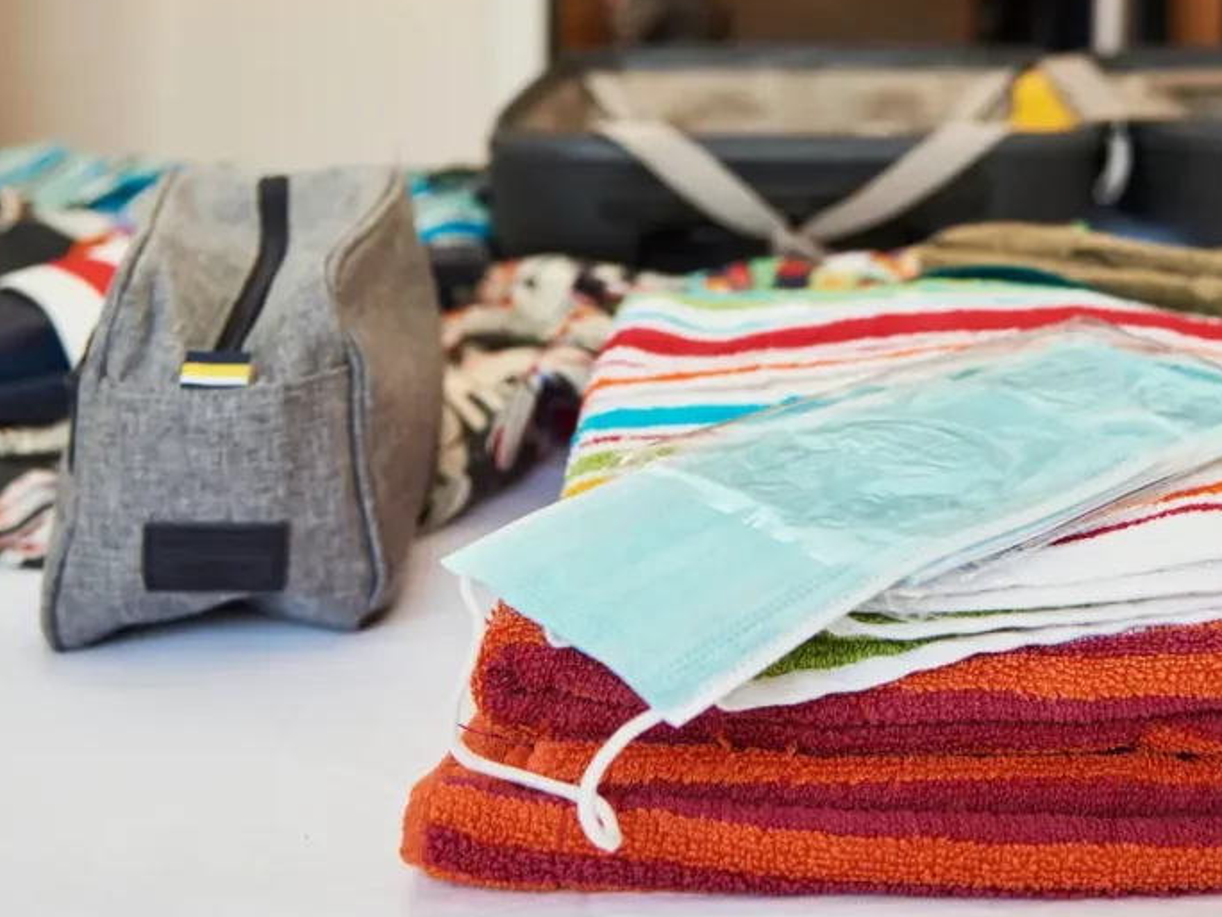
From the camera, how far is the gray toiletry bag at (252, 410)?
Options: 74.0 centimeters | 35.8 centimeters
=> 74.0 centimeters
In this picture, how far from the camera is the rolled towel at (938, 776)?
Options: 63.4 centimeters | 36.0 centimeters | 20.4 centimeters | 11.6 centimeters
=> 63.4 centimeters
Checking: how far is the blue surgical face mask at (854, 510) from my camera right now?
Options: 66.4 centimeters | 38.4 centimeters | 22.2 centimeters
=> 66.4 centimeters
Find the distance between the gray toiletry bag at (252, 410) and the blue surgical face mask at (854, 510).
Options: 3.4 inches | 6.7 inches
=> 6.7 inches
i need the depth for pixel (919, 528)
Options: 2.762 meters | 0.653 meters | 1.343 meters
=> 0.653 meters
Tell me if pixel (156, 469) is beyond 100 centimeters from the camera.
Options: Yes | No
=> No
